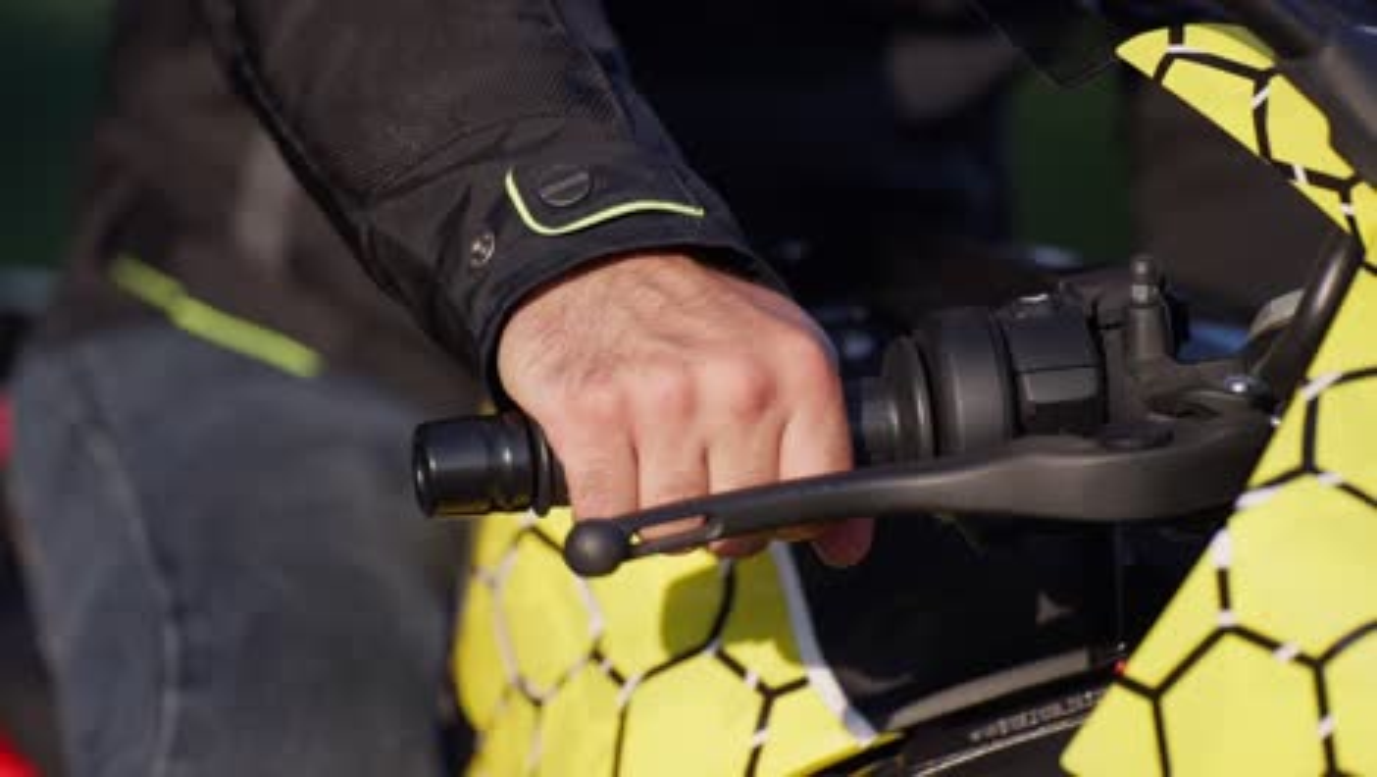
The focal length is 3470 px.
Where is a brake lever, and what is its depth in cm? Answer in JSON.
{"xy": [966, 487], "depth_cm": 84.5}
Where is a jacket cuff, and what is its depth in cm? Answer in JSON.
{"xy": [569, 233], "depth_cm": 92.9}
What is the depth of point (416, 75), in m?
1.002
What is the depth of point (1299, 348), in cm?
87.5
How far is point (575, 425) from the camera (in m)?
0.888
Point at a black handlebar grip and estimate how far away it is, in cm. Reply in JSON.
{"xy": [536, 475], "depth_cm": 89.1}
